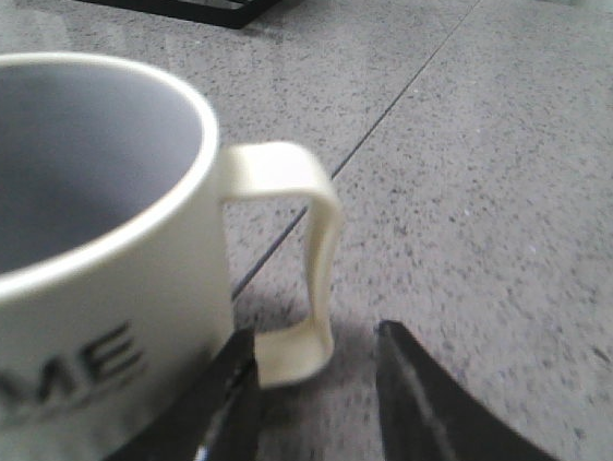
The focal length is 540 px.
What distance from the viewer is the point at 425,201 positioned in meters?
0.24

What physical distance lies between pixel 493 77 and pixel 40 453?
12.61 inches

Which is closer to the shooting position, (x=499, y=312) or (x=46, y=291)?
(x=46, y=291)

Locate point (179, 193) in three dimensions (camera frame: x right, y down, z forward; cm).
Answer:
(-2.0, -0.6, 8.5)

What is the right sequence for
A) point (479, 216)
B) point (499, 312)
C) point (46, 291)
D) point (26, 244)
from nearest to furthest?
1. point (46, 291)
2. point (26, 244)
3. point (499, 312)
4. point (479, 216)

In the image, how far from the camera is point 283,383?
0.556ft

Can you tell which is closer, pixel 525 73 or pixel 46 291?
pixel 46 291

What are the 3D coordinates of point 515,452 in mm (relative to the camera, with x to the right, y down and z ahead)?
(26, 28, 68)

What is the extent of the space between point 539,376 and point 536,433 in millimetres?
20

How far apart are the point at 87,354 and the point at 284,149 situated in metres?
0.05

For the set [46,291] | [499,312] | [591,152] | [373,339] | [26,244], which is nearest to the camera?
[46,291]

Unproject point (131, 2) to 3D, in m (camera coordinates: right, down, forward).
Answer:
(-0.137, -0.178, 0.423)

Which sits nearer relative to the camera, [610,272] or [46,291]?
[46,291]

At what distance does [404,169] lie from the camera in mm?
260

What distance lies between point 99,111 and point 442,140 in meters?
0.19

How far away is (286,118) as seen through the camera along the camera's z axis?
0.30 metres

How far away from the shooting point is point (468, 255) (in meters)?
0.21

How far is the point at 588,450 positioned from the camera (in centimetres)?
15.3

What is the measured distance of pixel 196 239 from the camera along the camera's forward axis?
9.1 cm

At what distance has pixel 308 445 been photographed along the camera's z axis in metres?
0.15

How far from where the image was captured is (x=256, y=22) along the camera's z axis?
409mm

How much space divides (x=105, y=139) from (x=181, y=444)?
0.09 m
